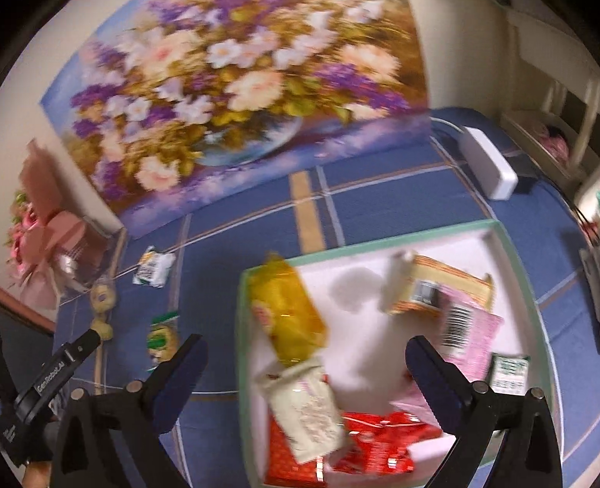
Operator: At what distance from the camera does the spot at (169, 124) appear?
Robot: 27.7 centimetres
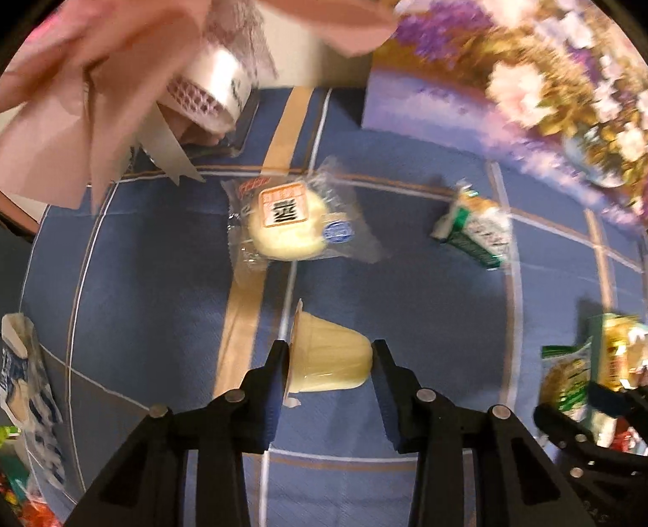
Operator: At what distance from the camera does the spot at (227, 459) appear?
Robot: 4.6 centimetres
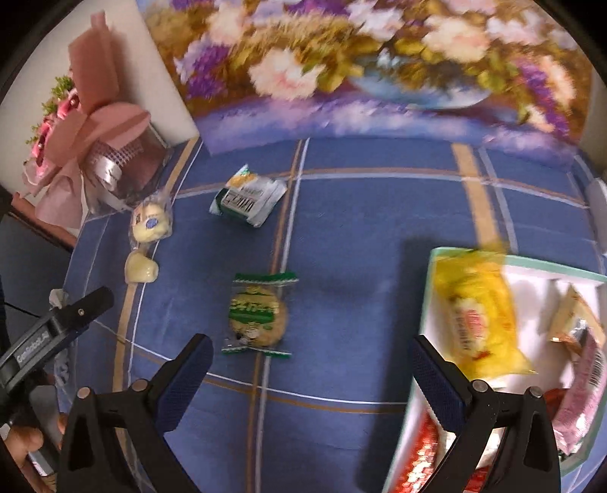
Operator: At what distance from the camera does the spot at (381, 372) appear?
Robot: 16.7 centimetres
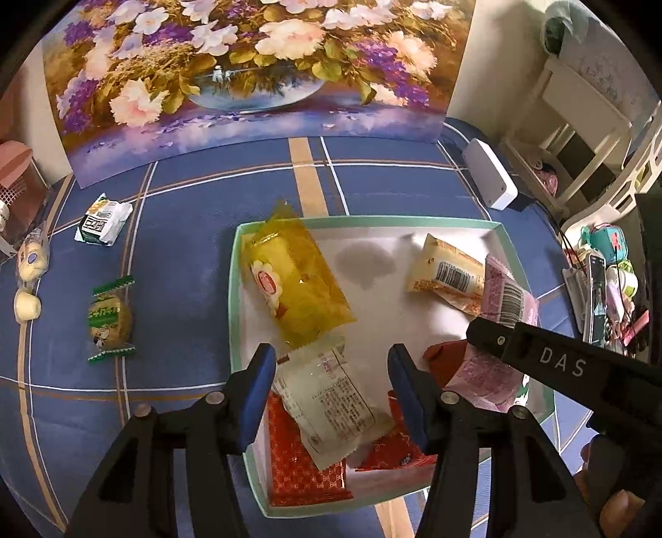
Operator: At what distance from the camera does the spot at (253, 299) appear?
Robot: 20.3 centimetres
